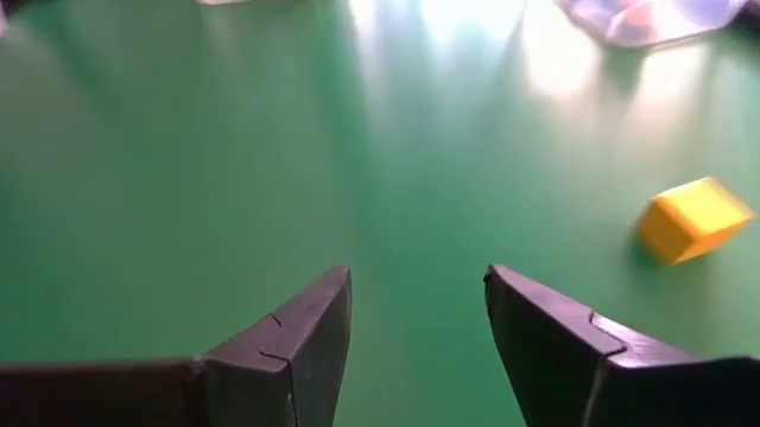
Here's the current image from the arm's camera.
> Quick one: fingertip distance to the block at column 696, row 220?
About 6.7in
